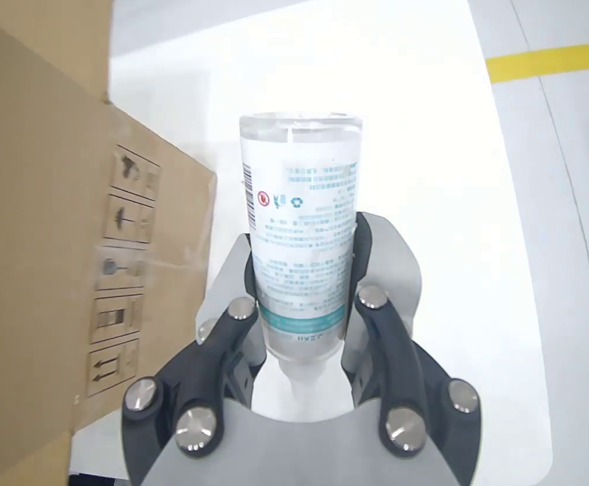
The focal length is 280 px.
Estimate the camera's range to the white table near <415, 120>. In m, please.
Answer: approx. 0.302 meters
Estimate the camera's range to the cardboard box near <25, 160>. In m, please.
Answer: approx. 0.155 meters
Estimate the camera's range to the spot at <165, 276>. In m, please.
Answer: approx. 0.287 meters
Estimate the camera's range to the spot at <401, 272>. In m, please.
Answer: approx. 0.092 meters
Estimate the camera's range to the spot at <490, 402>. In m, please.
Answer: approx. 0.268 meters
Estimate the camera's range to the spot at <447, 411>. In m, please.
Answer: approx. 0.063 meters
